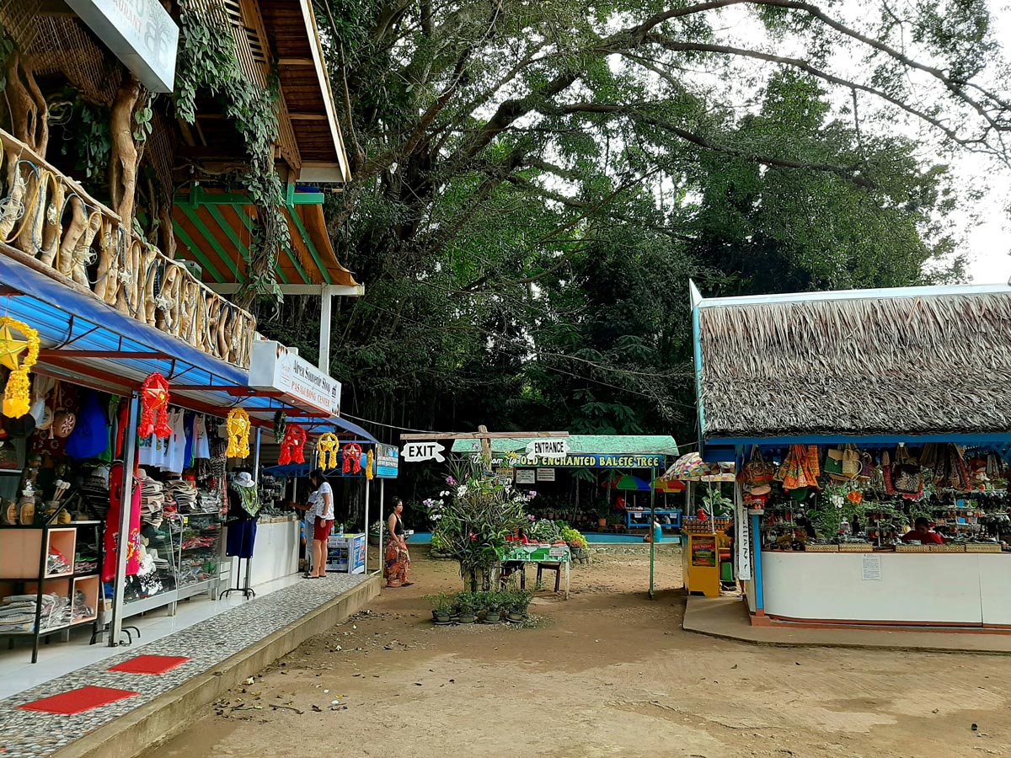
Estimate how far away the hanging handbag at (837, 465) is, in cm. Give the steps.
Endpoints: (839, 447), (839, 479)
Actual span ≈ 37.3 cm
Apparent span = 479 - 447 = 32 px
Focal length ≈ 730 px
Distance from the camera = focal length * actual span / apparent span = 730 * 37.3 / 32 = 850.9 cm
